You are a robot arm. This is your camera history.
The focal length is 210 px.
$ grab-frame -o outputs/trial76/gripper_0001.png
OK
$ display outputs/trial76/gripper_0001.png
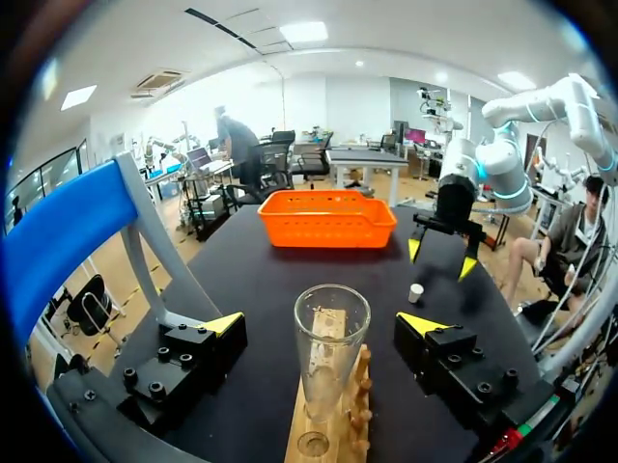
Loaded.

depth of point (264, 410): 17 centimetres
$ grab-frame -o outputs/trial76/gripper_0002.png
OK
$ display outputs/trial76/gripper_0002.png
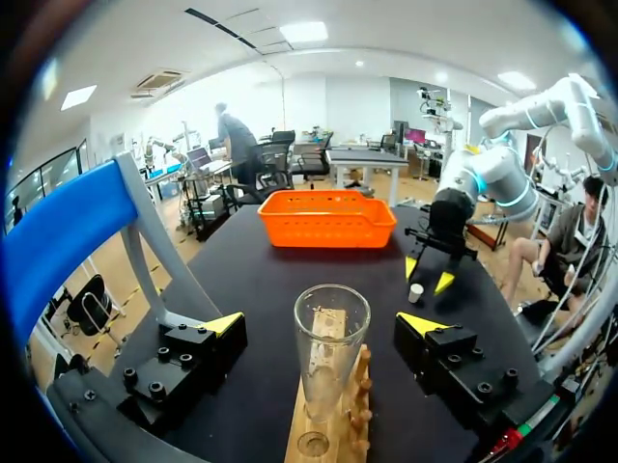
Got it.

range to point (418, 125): 422 centimetres
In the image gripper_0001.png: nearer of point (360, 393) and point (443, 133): point (360, 393)
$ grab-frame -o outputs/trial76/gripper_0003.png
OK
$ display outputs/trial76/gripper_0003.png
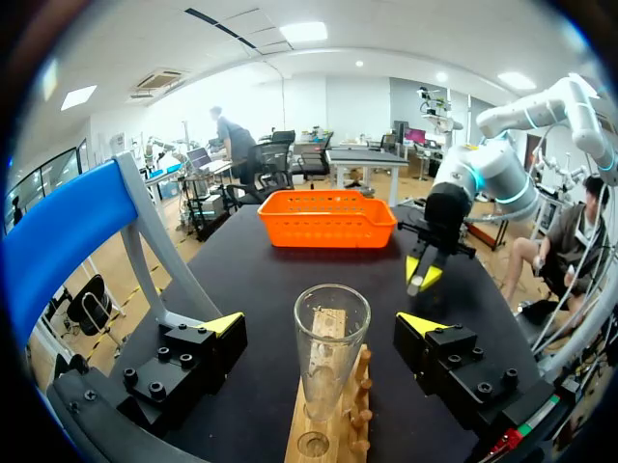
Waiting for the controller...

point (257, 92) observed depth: 401 centimetres
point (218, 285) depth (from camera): 36 centimetres
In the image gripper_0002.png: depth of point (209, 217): 229 centimetres
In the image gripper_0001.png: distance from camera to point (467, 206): 28 centimetres
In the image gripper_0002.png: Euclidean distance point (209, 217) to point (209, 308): 245 centimetres
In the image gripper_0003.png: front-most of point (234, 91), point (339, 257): point (339, 257)
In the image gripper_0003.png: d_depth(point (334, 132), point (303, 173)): 213 centimetres
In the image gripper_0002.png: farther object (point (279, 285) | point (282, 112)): point (282, 112)
